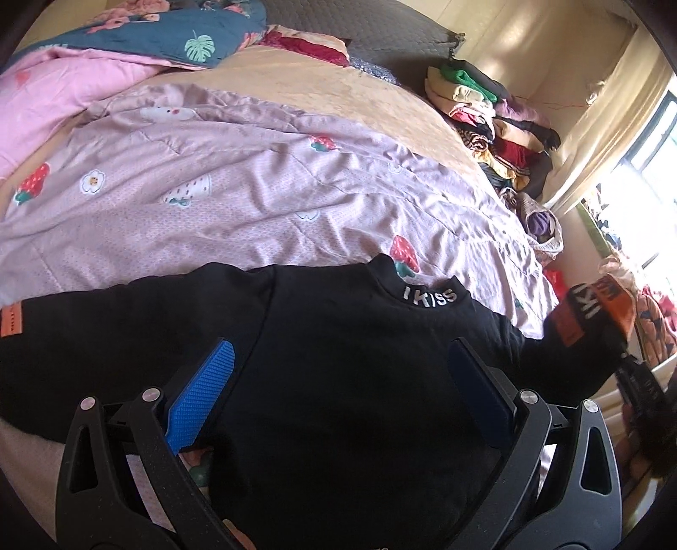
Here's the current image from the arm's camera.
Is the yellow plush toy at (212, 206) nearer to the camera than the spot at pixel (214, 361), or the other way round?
not in frame
Kindly provide the distance between the spot at pixel (193, 333) and the bed at (338, 88).
approx. 0.933 m
Locate the collar with one point.
(430, 293)
